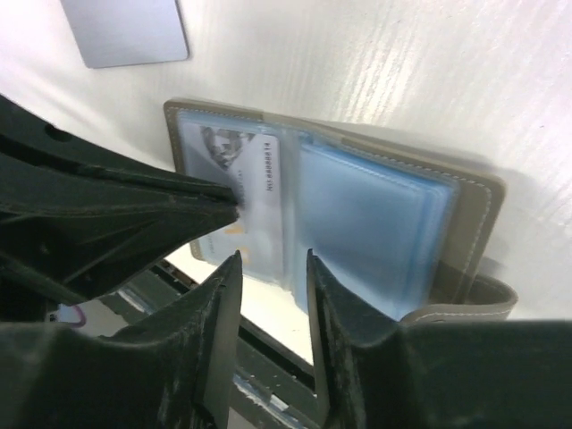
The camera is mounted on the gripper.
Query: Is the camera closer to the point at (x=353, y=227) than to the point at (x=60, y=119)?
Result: Yes.
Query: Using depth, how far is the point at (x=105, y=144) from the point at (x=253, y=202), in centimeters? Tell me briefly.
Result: Around 12.9 centimeters, point to point.
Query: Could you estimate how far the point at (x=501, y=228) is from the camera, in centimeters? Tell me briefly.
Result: The point at (x=501, y=228) sits about 12.5 centimeters away.
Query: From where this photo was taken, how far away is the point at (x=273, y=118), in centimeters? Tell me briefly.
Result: 15.2 centimeters from the camera.
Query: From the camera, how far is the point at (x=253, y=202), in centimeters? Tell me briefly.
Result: Close to 17.5 centimeters.
